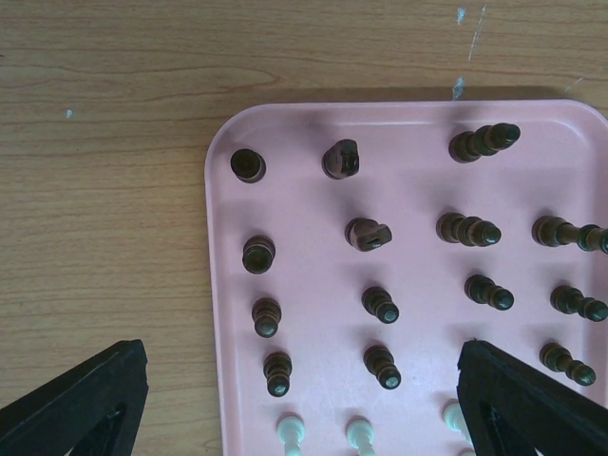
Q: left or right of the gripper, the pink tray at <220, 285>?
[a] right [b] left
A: b
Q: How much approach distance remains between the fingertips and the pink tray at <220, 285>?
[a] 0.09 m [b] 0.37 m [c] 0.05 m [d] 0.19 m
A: a
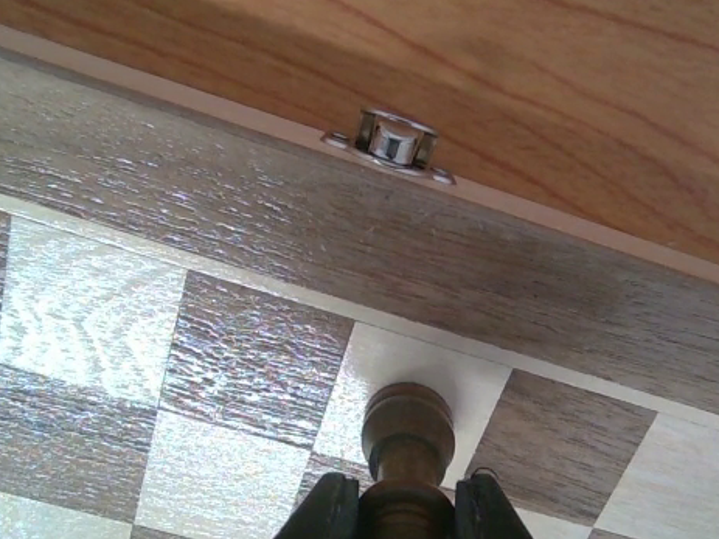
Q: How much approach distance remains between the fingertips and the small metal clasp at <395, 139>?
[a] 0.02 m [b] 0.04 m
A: b
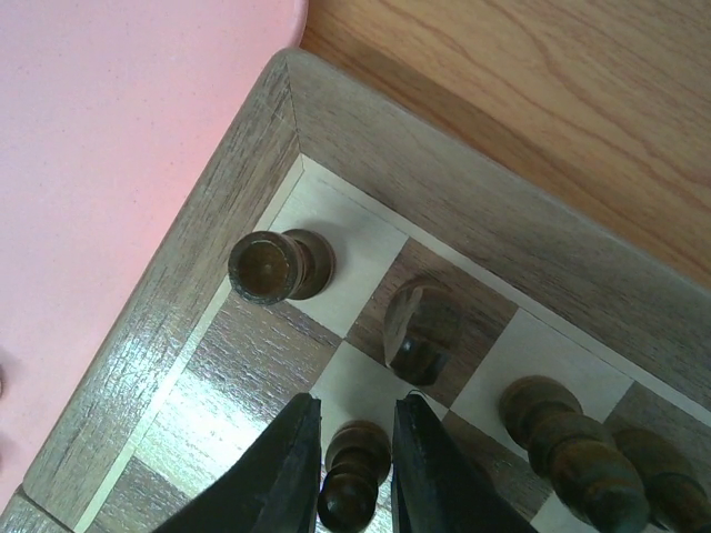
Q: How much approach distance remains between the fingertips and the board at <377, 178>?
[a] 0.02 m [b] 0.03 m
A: b
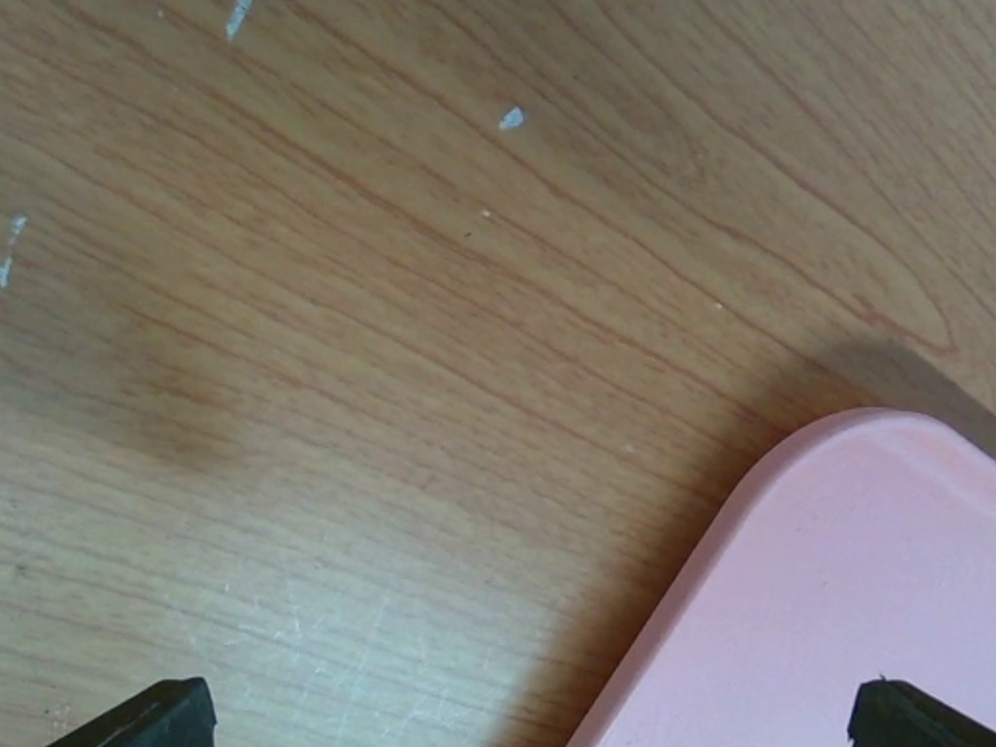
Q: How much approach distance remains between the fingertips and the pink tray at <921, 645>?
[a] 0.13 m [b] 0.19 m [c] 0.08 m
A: c
